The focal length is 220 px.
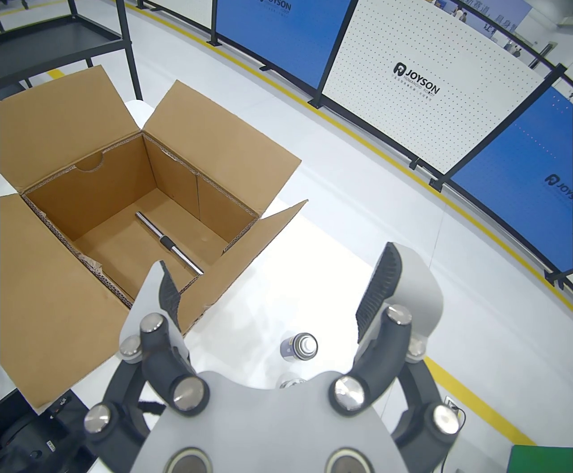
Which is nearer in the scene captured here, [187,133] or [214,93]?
[187,133]

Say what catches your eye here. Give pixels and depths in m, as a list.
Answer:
- small spray can [299, 346]: 0.350 m
- bench [322, 233]: 0.585 m
- open box [197, 183]: 0.417 m
- metal rod [169, 242]: 0.461 m

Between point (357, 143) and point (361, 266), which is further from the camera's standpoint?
point (357, 143)

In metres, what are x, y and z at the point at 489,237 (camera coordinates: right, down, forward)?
(1.934, -0.041, 1.823)

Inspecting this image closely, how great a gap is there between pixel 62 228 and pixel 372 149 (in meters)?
2.269

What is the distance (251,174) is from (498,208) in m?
2.455

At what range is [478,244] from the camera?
5.689ft

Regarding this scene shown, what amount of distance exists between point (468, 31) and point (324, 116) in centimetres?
122.8

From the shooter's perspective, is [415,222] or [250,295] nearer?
[250,295]

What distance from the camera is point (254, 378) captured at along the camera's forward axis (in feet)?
1.310

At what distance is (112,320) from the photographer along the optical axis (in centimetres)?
24.8

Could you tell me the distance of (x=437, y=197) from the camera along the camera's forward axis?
190.4 centimetres

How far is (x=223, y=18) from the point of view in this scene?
2.131m

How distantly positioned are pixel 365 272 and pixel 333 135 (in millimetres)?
1812

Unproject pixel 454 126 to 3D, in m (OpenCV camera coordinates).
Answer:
(1.452, -0.940, 1.620)

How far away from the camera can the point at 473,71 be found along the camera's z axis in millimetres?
1336

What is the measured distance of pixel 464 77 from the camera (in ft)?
4.564

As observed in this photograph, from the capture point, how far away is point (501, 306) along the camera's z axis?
1.475 meters
